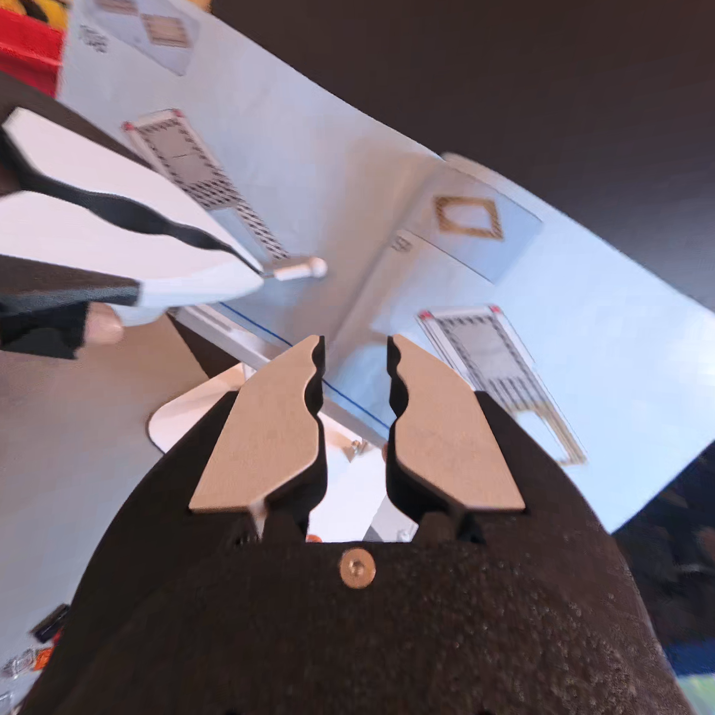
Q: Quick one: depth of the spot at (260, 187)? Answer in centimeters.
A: 16.0 centimeters
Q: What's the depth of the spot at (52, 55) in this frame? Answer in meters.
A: 0.591 meters
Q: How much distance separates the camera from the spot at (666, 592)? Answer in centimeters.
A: 130.5 centimeters
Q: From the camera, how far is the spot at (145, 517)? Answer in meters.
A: 0.060 meters
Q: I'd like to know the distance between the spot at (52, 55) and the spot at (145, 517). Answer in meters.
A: 0.993 meters
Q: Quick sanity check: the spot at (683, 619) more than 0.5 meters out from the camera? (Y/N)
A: Y
